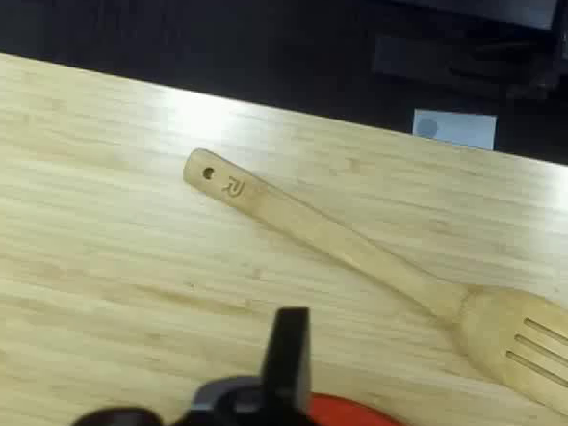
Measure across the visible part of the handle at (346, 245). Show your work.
True size ≈ 19.7 cm
Opposite edges: (187, 161), (460, 306)
Apparent size = √((460 − 187)² + (306 − 161)²) = 309 px
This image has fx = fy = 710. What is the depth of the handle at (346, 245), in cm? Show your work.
Distance from the camera = focal length × true size ÷ apparent size = 710 × 19.7 ÷ 309 = 45.3 cm
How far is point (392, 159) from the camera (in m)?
0.444
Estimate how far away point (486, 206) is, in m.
0.445
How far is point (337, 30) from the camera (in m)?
1.288
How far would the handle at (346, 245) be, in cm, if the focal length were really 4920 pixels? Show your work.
Distance from the camera = focal length × true size ÷ apparent size = 4920 × 19.7 ÷ 309 = 313.7 cm
